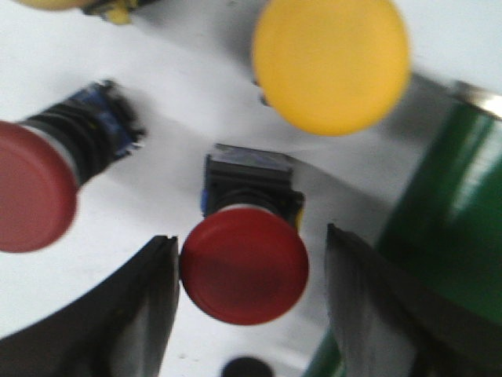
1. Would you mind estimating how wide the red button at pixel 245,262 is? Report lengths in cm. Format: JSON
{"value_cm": 3.8}
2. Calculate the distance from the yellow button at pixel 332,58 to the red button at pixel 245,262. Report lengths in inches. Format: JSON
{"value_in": 2.4}
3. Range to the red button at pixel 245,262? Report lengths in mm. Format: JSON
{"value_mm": 112}
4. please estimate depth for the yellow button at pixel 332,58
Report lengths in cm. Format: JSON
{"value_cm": 9.3}
